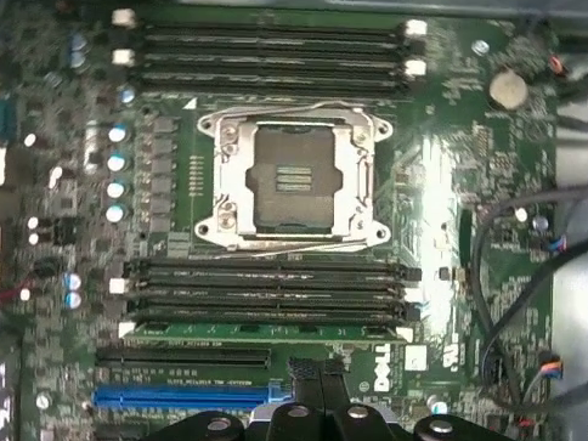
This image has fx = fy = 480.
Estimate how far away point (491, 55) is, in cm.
26.1
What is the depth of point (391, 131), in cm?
25.9
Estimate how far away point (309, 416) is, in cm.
10.6
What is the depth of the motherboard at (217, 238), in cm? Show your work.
Real size ≈ 24.8 cm
Edge pixels: (2, 243), (471, 234)
Apparent size = √((471 - 2)² + (243 - 234)²) = 469 px
Distance from the camera = focal length · real size / apparent size = 480 · 24.8 / 469 = 25.4 cm
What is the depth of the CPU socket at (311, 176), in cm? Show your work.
Real size ≈ 8.4 cm
Edge pixels: (214, 176), (372, 176)
Apparent size = 372 - 214 = 158 px
Distance from the camera = focal length · real size / apparent size = 480 · 8.4 / 158 = 25.5 cm
